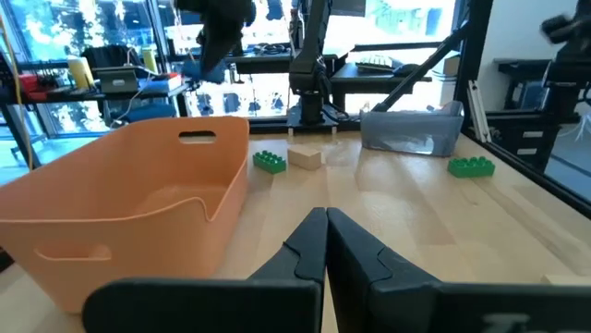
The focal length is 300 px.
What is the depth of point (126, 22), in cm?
318.0
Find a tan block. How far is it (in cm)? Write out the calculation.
Position in the image: (305, 156)
Endpoints: (288, 151), (321, 163)
Apparent span = √((321 - 288)² + (163 - 151)²) = 35 px
Actual span ≈ 7.0 cm
Depth = focal length × actual span / apparent span = 300 × 7.0 / 35 = 60.0 cm
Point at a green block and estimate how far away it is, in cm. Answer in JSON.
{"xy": [473, 167], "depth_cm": 51.3}
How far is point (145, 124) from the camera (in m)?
0.46
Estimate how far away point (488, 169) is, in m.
0.51
